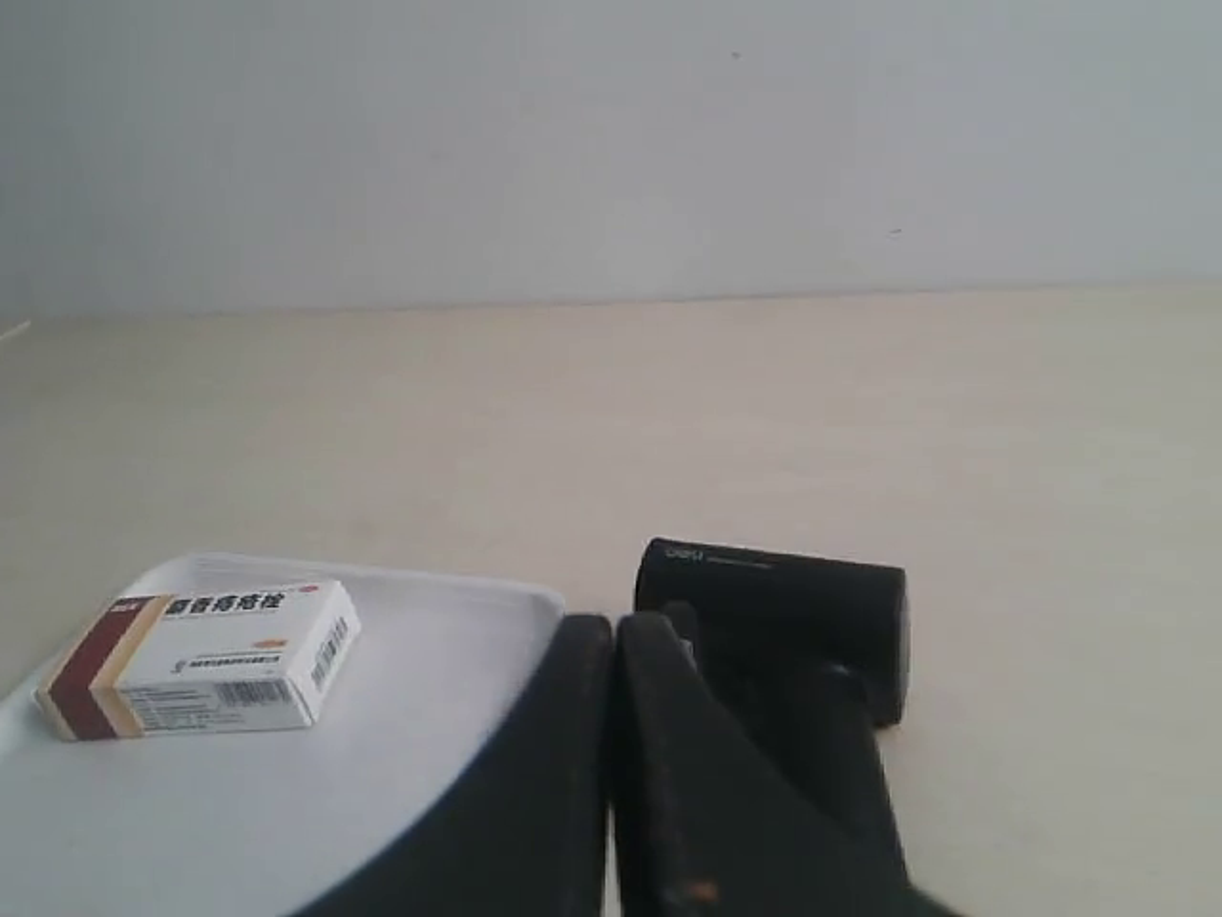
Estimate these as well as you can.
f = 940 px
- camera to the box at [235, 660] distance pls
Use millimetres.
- about 398 millimetres
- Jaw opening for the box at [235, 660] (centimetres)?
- about 6.3 centimetres
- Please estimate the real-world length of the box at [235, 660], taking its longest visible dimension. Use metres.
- about 0.129 metres
